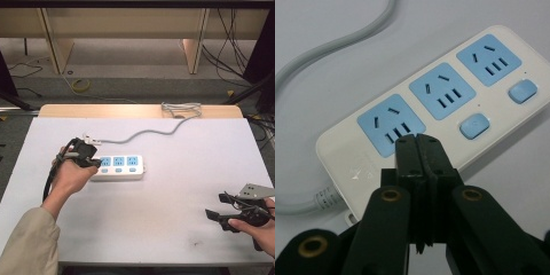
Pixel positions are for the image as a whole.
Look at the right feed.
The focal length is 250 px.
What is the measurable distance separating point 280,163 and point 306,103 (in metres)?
0.053

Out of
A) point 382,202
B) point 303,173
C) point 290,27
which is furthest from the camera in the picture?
point 290,27

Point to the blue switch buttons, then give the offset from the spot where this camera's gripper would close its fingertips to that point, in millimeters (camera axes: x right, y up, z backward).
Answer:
(474, 125), offset (37, 15, -45)

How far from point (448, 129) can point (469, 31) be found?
0.383 feet

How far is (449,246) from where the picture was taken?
0.077 m

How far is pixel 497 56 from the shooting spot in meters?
0.180

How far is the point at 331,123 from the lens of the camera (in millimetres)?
194

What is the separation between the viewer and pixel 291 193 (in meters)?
0.174

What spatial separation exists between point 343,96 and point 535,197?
6.41 inches

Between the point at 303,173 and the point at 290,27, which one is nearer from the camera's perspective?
the point at 303,173

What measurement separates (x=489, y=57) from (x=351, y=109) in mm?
111

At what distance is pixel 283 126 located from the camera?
7.60 inches

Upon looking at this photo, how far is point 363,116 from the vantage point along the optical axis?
0.163m

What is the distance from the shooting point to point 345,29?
0.230 metres

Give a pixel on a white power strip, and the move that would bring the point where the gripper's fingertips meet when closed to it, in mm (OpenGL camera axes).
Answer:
[450,108], offset (23, 27, -51)

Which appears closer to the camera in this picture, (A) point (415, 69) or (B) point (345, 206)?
(B) point (345, 206)

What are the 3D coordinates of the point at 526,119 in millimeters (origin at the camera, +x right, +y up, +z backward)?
(73, 12, -166)

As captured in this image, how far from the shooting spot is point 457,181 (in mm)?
83

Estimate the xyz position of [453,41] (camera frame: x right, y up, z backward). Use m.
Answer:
(0.036, 0.085, -0.224)
